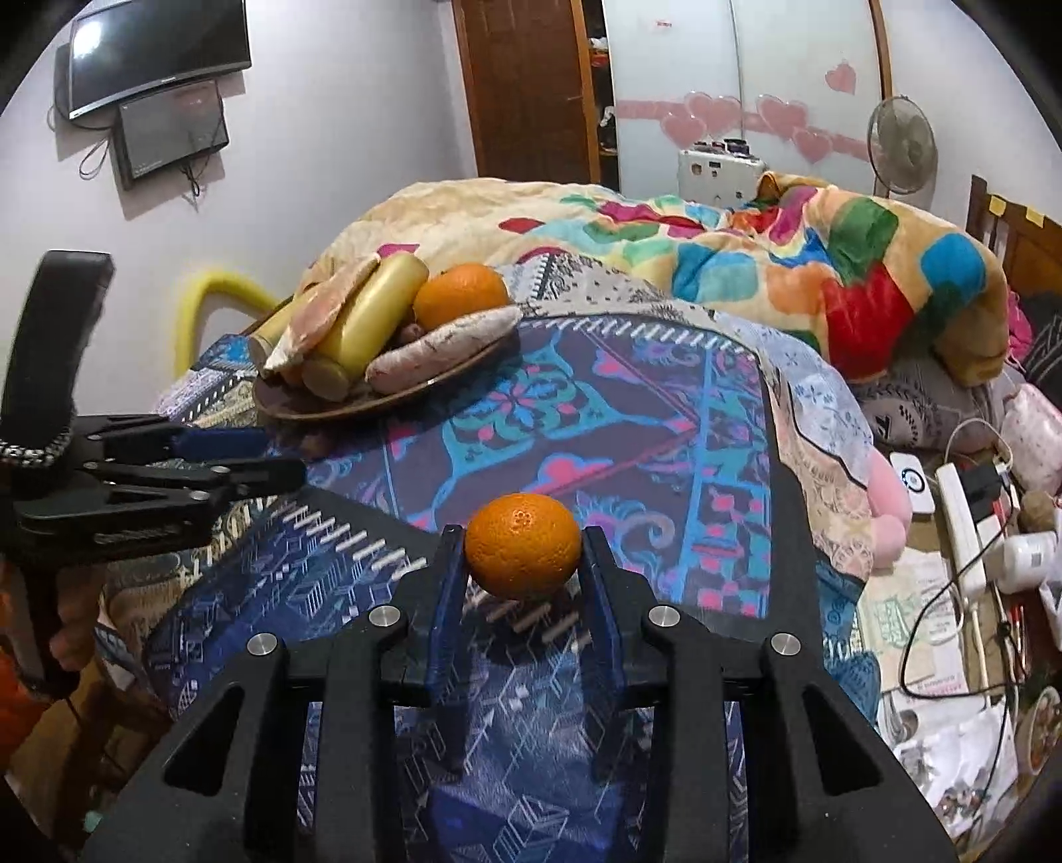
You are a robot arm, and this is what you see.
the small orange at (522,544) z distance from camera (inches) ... 4
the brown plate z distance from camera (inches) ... 9
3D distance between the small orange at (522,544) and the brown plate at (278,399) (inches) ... 8
